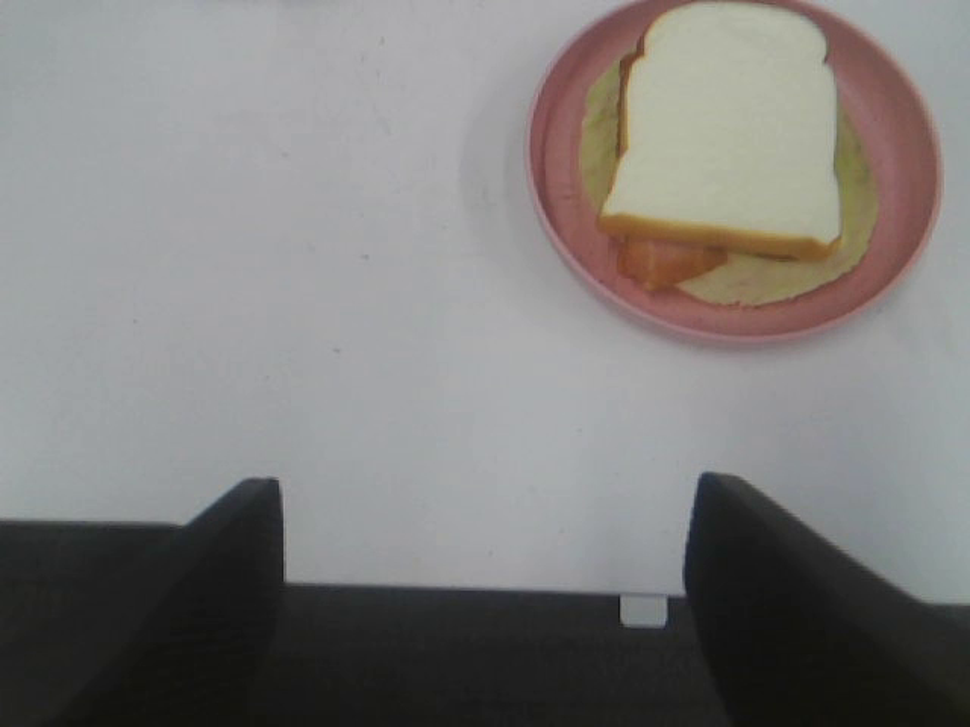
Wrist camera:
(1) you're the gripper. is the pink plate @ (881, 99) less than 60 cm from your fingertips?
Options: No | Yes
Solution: Yes
